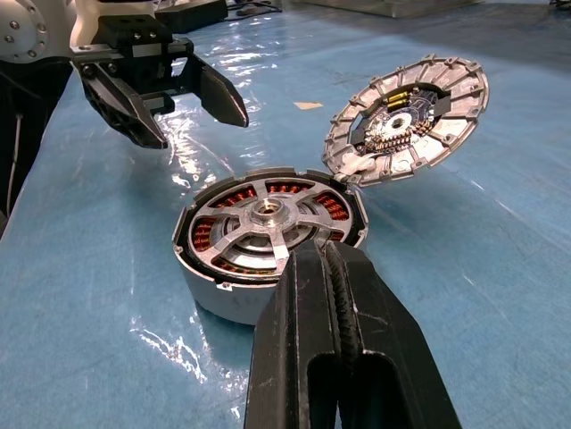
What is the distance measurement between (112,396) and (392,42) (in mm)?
613

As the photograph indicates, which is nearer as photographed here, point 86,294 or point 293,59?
point 86,294

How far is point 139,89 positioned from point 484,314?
0.241 metres

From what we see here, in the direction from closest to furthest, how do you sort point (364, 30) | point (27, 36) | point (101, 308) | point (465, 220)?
point (101, 308)
point (465, 220)
point (27, 36)
point (364, 30)

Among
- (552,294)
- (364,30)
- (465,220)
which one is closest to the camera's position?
(552,294)

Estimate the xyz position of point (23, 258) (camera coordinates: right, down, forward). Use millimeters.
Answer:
(-157, 24, 214)

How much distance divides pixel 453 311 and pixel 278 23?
0.835 m

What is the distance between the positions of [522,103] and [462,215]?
0.654 feet

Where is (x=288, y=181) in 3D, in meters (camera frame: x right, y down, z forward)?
(0.005, -0.021, 0.205)

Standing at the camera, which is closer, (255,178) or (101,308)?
(101,308)

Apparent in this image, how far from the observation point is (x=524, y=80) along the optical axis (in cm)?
36.8

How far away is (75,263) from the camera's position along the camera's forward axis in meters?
0.206

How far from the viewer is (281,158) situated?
0.938 ft

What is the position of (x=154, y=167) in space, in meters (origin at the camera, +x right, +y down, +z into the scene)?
(-0.105, -0.043, 0.297)

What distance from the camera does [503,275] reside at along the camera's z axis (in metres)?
0.167

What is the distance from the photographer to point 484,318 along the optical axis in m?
0.149

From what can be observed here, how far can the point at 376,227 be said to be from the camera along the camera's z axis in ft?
0.675

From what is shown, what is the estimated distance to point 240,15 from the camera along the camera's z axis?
37.96 inches

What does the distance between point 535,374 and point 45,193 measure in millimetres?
329

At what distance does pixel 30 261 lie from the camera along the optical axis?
0.696 ft

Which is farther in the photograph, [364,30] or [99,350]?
[364,30]

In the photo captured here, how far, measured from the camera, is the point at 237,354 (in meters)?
0.148

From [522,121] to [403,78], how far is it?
0.153m
